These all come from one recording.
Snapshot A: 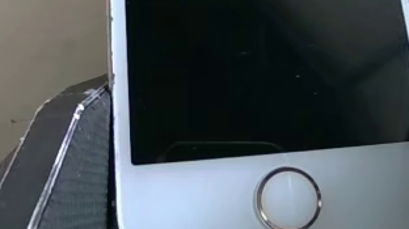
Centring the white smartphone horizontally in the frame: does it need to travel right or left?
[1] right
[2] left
2
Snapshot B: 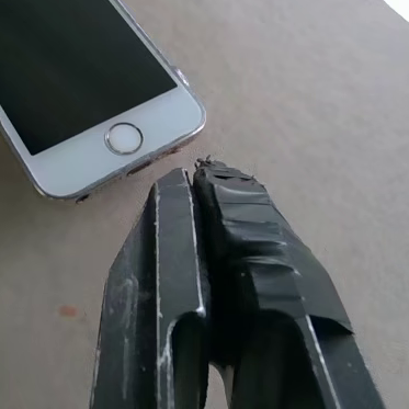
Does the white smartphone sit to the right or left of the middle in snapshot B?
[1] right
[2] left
2
